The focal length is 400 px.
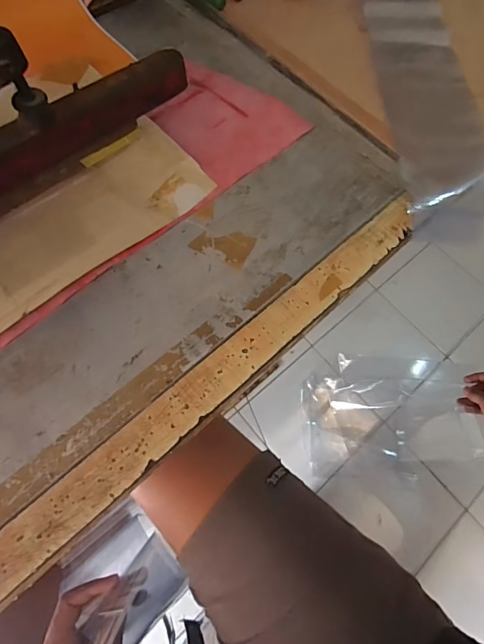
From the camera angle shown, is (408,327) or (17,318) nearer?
(17,318)

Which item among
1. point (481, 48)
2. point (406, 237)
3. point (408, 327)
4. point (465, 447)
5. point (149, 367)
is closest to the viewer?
point (149, 367)

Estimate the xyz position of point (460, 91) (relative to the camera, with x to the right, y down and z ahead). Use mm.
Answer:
(238, -252, 410)

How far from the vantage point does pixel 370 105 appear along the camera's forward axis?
16.14 inches

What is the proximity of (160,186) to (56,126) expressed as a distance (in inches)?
3.74

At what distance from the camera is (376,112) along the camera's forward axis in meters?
0.41

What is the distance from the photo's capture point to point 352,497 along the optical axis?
111.3cm

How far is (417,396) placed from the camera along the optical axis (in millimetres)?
1176

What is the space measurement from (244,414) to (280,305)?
872mm

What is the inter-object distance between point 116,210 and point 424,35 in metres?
0.43

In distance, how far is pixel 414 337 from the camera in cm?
124.7

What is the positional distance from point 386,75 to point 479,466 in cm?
106.9

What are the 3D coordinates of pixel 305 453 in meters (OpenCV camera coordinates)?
(0.169, 0.344, 1.084)

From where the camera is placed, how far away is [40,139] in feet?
0.99

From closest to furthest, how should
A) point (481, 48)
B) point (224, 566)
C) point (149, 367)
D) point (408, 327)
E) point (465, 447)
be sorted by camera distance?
point (149, 367) < point (224, 566) < point (481, 48) < point (465, 447) < point (408, 327)

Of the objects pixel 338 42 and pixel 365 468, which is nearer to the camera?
pixel 338 42

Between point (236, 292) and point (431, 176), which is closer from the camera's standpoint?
point (236, 292)

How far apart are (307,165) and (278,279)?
128mm

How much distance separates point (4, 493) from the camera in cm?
28.1

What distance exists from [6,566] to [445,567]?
1.14m

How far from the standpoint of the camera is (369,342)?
1.22 m

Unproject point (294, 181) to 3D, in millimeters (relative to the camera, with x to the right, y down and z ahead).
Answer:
(50, -134, 373)

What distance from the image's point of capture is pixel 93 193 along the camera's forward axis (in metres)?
0.36
